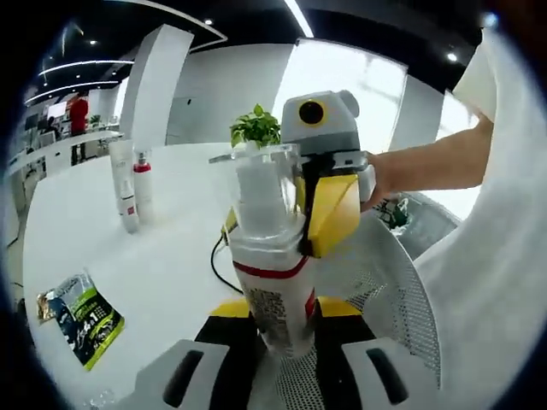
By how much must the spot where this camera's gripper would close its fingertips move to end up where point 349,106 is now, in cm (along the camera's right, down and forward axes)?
(6.9, -15.9, 2.2)

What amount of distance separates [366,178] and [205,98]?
338.2cm

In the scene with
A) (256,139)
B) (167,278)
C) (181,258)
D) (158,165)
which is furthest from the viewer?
(256,139)

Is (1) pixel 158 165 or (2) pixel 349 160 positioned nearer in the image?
(2) pixel 349 160

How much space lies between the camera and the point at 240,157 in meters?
0.05

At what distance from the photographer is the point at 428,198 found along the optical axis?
193.3cm

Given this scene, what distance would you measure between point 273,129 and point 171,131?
293.3 cm

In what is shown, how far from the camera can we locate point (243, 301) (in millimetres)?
99

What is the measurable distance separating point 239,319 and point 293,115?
166mm

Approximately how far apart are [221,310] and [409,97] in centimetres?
300.4

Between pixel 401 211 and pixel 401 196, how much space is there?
239 millimetres

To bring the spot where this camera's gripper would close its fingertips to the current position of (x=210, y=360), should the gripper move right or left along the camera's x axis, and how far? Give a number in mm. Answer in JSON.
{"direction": "left", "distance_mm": 24}

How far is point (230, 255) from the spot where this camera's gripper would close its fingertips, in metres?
0.22

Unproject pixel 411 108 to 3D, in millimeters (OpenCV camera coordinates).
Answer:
(1842, -1535, 1723)

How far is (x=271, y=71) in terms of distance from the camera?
6.816 ft

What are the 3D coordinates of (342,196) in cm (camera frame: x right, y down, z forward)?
(2.4, -0.8, 6.8)

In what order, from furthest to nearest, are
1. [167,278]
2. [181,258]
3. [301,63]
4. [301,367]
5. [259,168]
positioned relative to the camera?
[301,63] > [181,258] > [167,278] > [301,367] > [259,168]

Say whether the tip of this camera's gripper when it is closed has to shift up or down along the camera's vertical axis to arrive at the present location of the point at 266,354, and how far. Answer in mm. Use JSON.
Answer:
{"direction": "down", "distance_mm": 127}

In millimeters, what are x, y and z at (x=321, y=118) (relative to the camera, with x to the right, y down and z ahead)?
(36, -87, 142)

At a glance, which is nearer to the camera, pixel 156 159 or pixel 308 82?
pixel 156 159

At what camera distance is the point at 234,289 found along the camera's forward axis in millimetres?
260

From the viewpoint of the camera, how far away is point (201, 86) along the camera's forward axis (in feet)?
7.78

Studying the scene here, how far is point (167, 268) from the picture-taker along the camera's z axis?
0.25 m

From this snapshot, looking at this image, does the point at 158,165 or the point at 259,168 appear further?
the point at 158,165

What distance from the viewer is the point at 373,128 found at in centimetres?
205.5

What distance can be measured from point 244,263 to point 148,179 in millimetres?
368

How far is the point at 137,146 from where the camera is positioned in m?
1.88
